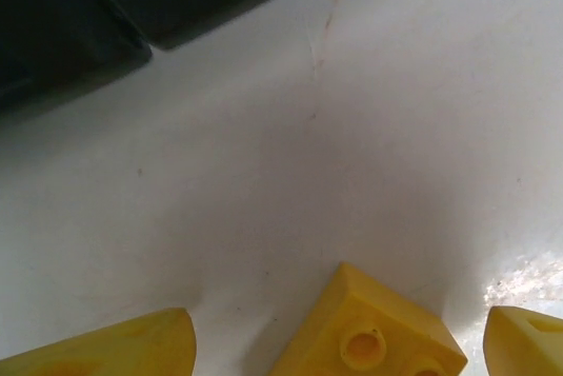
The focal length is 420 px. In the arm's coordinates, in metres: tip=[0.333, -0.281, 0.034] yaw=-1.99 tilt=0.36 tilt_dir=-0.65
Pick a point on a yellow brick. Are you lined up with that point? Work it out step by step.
Yellow brick: at (359, 360)
Going straight down, the gripper lands at: (338, 329)
Gap right in the picture ≈ 0.004 m
Gap up in the picture ≈ -0.004 m
Picture right, in the arm's axes = (cos(yaw), sin(yaw)) = (cos(-1.99), sin(-1.99)) = (-0.407, -0.913)
Picture up, in the arm's axes = (-sin(yaw), cos(yaw)) = (0.913, -0.407)
Move = gap right × picture right + gap up × picture up = 0.004 × (-0.407, -0.913) + (-0.004) × (0.913, -0.407) = (-0.005, -0.002) m
Target = tip + move = (0.333, -0.281) + (-0.005, -0.002) = (0.328, -0.283) m
Length of the move = √((-0.005)² + (-0.002)²) = 0.005 m
Lined up (within 0.02 m)? 0.005 < 0.02, so yes
